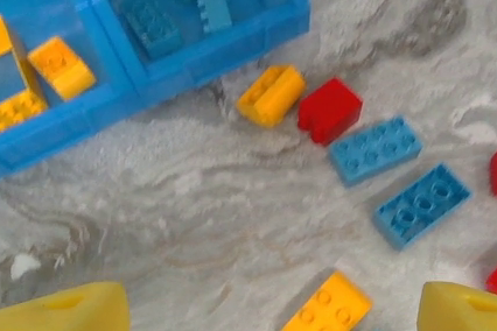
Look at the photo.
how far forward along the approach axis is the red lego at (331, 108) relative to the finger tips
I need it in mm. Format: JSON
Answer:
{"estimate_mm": 254}
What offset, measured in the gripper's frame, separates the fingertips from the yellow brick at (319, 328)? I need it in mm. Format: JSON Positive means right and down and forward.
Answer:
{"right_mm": 31, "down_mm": 161, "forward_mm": 138}
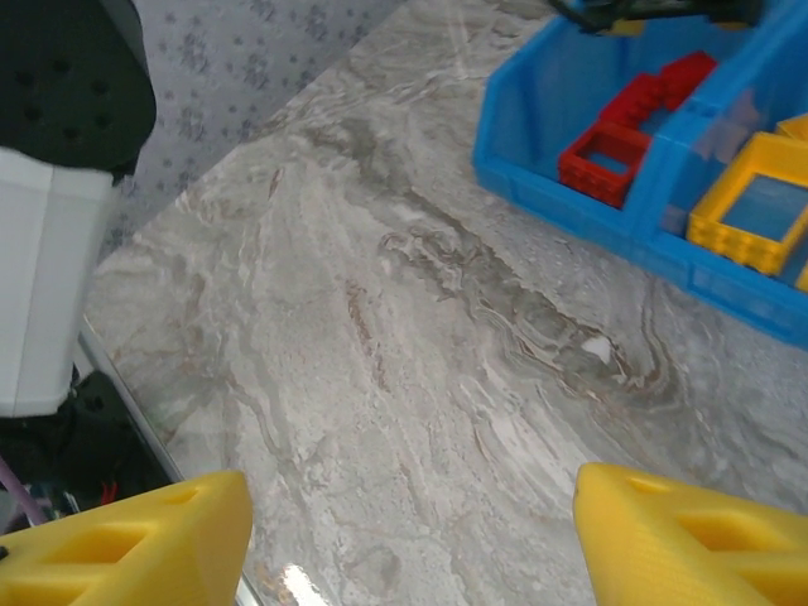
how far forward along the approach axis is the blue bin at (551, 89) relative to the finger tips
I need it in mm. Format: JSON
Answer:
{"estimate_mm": 390}
